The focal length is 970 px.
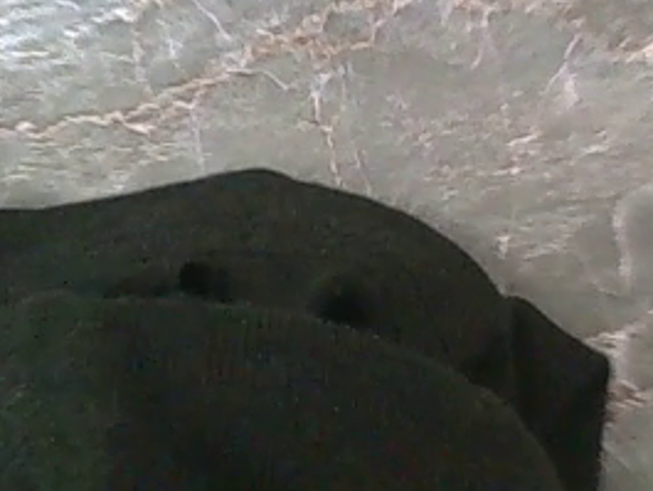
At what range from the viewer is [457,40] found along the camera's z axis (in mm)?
149

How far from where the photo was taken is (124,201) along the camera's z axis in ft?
0.532

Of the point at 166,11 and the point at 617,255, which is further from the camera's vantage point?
the point at 166,11

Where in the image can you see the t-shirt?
[306,482]

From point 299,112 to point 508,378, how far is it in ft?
0.182

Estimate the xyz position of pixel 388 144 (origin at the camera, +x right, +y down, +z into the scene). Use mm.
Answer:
(10, -16, 153)

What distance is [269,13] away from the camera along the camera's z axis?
16.0cm

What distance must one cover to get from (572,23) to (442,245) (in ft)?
0.129

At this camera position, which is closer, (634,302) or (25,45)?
(634,302)

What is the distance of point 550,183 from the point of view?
5.67 inches

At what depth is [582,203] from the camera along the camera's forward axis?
0.142 meters

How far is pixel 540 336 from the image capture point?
140 millimetres

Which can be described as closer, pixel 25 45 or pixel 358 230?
pixel 358 230

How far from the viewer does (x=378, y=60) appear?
6.05 inches

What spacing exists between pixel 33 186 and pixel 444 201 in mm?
73

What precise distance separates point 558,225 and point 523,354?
2.1 cm

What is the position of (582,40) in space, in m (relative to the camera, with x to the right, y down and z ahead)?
(0.039, -0.031, 0.143)

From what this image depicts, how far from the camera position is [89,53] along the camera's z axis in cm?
17.1
